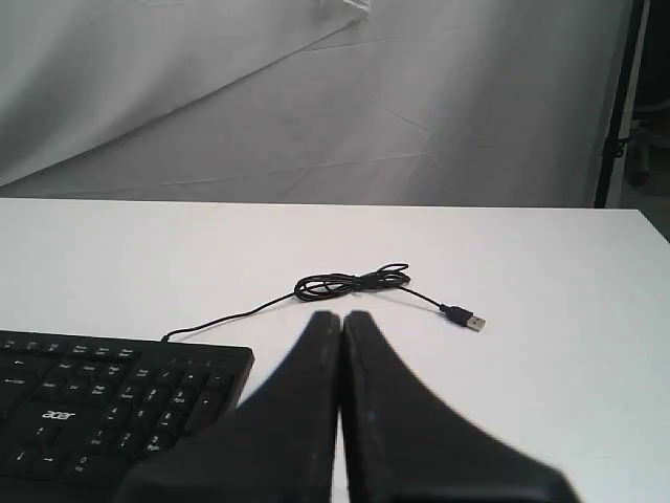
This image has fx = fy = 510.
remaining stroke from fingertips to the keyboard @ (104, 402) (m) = 0.187
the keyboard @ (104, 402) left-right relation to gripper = left
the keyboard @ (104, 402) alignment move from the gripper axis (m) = left by 0.153, down by 0.157
